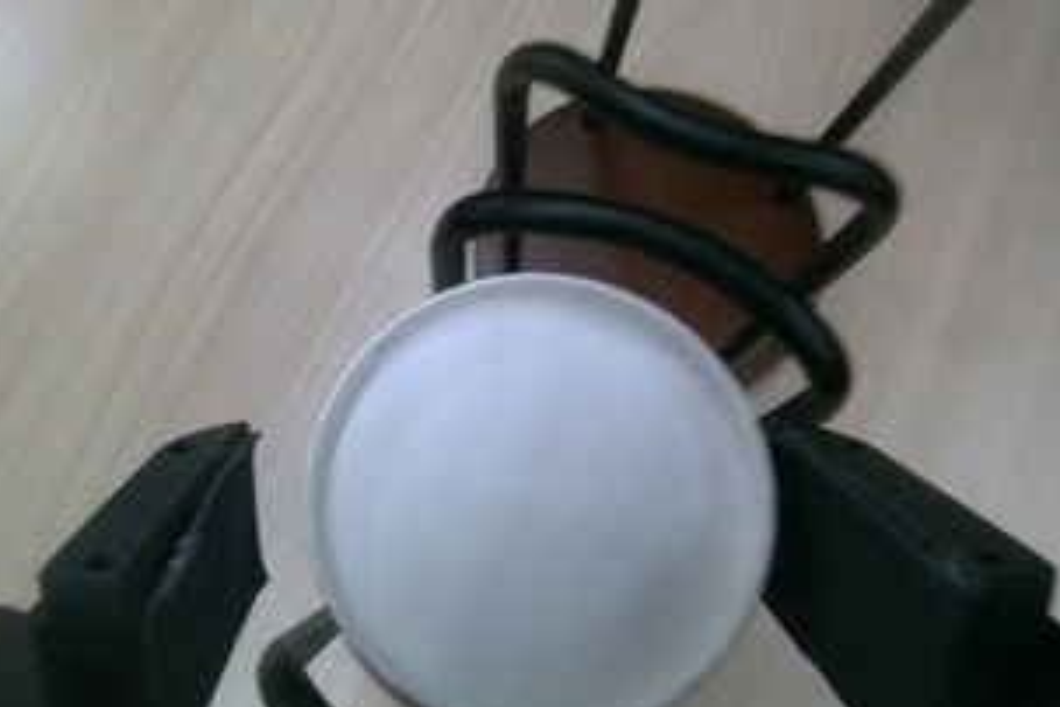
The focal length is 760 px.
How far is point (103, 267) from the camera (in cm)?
24.9
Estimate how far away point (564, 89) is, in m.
0.118
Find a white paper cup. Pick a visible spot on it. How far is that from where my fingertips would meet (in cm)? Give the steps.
Where the fingertips would meet: at (499, 470), depth ≈ 11.4 cm
White paper cup: at (543, 477), depth ≈ 9.6 cm
Ahead = object depth - fingertip depth = 9.6 - 11.4 = -1.8 cm
Right of the fingertips ≈ 0.4 cm
Down from the fingertips ≈ 0.0 cm
Total distance = √(ahead² + right² + down²) = √((-1.8)² + 0.4² + 0.0²) = 1.8 cm
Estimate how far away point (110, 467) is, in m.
0.236
